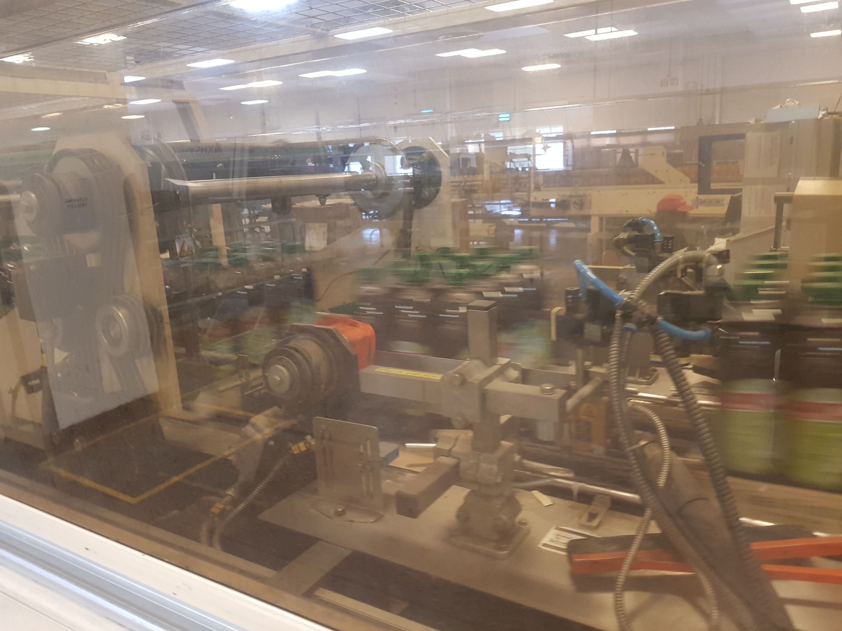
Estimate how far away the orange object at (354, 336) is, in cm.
126.2
